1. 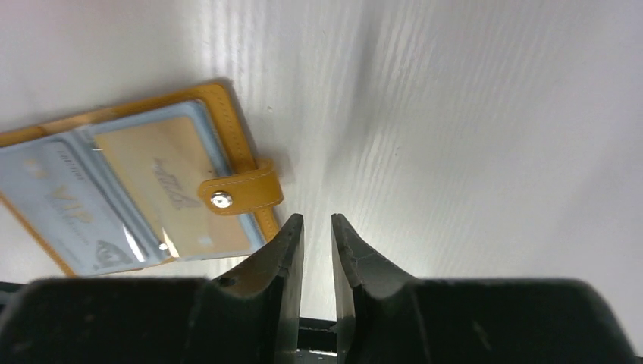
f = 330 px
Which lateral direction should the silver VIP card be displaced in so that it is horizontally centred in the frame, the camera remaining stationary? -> right
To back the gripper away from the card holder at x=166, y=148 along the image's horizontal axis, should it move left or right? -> right
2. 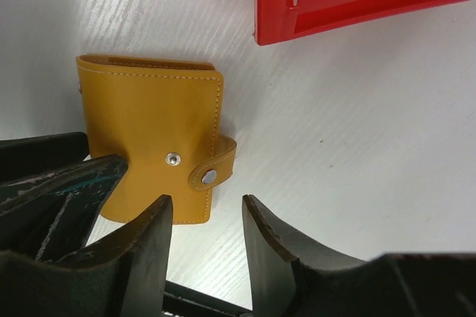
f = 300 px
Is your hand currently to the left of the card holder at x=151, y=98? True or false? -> false
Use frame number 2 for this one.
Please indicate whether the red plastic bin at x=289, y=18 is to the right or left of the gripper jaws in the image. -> right
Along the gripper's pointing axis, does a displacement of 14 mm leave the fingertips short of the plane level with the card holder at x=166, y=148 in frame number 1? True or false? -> true
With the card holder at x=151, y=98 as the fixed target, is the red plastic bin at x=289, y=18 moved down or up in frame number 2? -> down
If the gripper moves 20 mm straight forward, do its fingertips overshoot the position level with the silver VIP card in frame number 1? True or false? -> false
